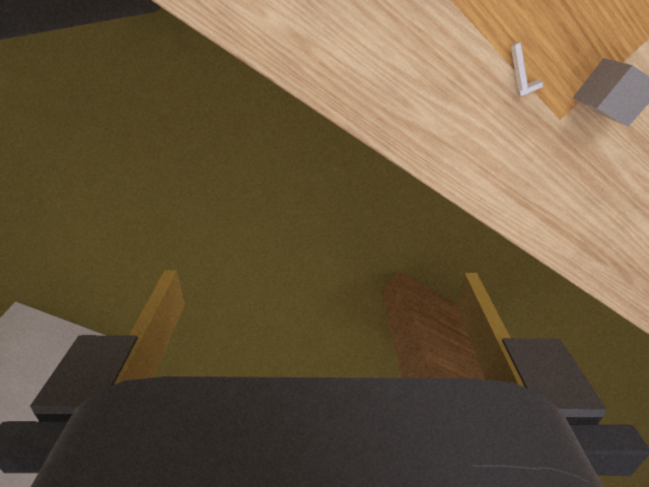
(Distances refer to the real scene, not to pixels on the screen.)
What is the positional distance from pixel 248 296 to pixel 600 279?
48.60 inches

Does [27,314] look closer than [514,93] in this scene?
No

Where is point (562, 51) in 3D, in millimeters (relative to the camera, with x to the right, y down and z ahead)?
(215, -174, 362)

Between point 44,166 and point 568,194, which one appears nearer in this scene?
point 568,194

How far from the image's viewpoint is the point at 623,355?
5.946 feet

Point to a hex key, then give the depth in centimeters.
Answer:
(522, 72), 36.3 centimeters

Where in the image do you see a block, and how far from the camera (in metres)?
[616, 91], 0.345 metres

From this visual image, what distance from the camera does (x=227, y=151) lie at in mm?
1232

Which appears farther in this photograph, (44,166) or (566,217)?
(44,166)

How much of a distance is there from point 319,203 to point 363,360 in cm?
80.6

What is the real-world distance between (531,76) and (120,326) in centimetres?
167.6

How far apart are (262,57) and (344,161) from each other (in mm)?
918

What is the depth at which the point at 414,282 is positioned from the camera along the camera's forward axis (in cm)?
150.6

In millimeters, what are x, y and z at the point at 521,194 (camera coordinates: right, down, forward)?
(217, -54, 440)

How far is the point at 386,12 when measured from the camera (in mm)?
341

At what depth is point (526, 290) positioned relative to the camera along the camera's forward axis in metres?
1.581

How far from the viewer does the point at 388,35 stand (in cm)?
35.0

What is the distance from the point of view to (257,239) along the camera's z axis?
1410 millimetres

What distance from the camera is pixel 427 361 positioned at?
114.2 centimetres
